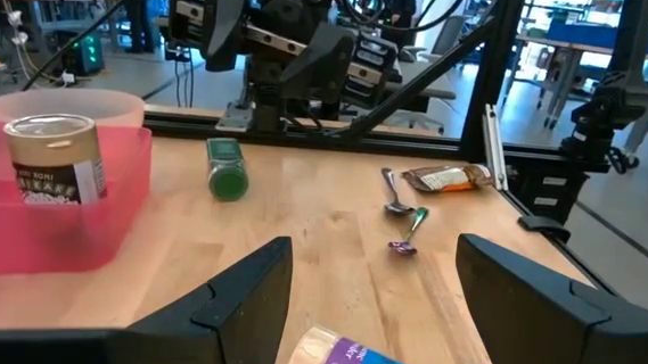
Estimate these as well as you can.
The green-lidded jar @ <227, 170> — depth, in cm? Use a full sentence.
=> From where the picture was taken, the green-lidded jar @ <227, 170> is about 42.5 cm away.
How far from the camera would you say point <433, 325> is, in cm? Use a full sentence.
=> The depth of point <433, 325> is 29.1 cm.
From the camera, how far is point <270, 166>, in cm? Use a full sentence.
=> From the lens, point <270, 166> is about 54.2 cm away.
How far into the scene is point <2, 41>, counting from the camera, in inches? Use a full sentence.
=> Relative to the camera, point <2, 41> sits at a depth of 137.4 in.
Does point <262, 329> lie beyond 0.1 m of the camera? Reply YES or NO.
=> NO.
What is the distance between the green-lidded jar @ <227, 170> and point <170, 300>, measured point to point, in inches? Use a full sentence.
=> Point <170, 300> lies at a distance from the green-lidded jar @ <227, 170> of about 6.8 in.
